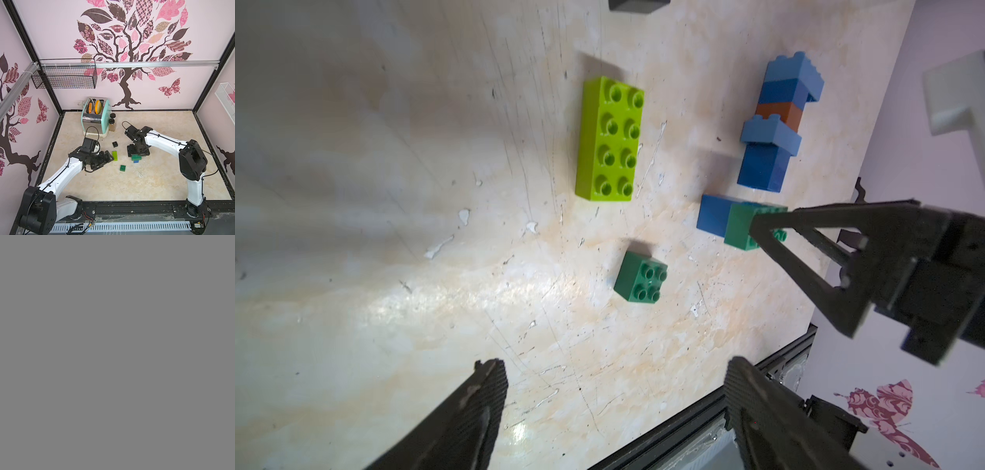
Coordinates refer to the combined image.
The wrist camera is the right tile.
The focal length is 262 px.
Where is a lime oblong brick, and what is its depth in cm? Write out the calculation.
Position in the image: (610, 137)
Edge pixels: (580, 137), (638, 141)
Size in the image = √((638 - 580)² + (141 - 137)²) = 58 px
Actual size ≈ 3.5 cm
Depth = focal length × actual size / size in the image = 262 × 3.5 / 58 = 15.8 cm
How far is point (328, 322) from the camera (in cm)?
11.0
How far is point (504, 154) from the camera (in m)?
0.136
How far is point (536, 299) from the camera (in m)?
0.167
